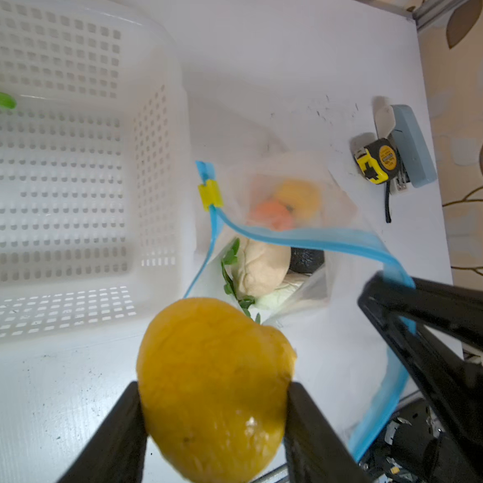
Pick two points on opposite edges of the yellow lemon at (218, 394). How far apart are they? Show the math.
Real size ≈ 4.6 cm
Edges: (138, 381), (286, 405)
Apparent size = √((286 − 138)² + (405 − 381)²) = 150 px
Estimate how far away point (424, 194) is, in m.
0.572
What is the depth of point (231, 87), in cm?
40.4
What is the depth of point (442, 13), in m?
0.605
